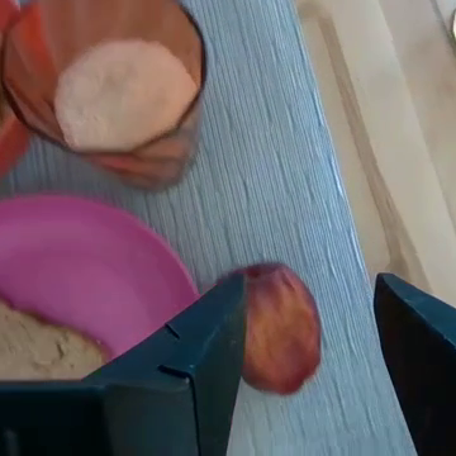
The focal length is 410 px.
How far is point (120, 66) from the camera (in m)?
0.221
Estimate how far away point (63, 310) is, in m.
0.266
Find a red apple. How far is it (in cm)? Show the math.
Location: (283, 326)
Edges: (277, 264), (284, 394)
Apparent size = √((284 - 277)² + (394 - 264)²) = 130 px
Physical size ≈ 7.5 cm
Distance = focal length × physical size / apparent size = 410 × 7.5 / 130 = 23.7 cm
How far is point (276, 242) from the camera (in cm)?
29.5
